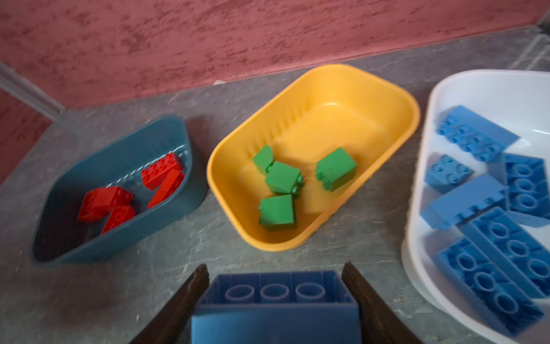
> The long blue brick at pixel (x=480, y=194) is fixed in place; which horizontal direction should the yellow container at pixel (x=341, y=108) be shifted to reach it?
Right
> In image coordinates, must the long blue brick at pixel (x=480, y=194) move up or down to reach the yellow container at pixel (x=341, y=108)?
Up
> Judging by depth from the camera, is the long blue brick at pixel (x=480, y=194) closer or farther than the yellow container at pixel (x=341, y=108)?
Closer
